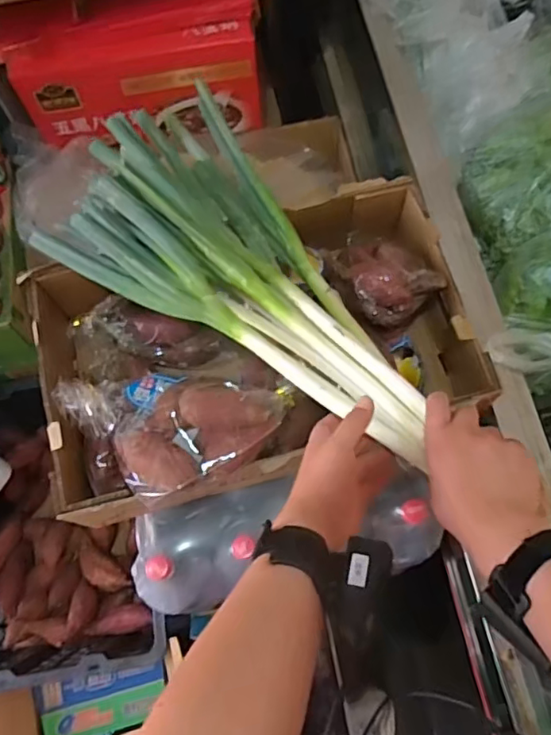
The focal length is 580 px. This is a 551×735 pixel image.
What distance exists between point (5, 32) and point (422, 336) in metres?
0.772

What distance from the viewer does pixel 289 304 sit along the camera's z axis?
0.610 metres

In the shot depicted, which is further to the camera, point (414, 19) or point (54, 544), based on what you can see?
point (54, 544)

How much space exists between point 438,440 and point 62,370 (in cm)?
48.4

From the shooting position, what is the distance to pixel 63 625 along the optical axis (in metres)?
1.016

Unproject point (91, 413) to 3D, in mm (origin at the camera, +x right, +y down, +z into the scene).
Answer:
(-202, 51, 639)

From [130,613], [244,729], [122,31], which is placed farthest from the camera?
[130,613]

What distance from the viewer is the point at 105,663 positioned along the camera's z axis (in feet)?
3.029

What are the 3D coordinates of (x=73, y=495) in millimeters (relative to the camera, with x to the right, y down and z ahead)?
(-226, 144, 651)

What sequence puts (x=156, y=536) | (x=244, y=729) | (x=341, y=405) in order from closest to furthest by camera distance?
(x=244, y=729)
(x=341, y=405)
(x=156, y=536)

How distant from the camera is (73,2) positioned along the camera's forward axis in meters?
0.868

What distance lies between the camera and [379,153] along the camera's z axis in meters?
1.091

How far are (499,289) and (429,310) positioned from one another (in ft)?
0.403

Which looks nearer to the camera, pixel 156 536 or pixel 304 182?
pixel 156 536

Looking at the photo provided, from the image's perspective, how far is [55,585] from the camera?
110.2 cm

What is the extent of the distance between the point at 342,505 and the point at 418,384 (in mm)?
308

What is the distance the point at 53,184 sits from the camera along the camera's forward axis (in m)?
0.962

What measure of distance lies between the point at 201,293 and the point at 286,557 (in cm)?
29.7

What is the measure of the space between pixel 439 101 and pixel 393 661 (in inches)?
45.51

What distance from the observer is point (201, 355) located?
767 millimetres

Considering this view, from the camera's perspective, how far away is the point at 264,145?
3.570ft

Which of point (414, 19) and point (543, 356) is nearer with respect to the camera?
point (543, 356)

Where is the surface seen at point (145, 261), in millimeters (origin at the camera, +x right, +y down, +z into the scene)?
(-144, -118, 646)
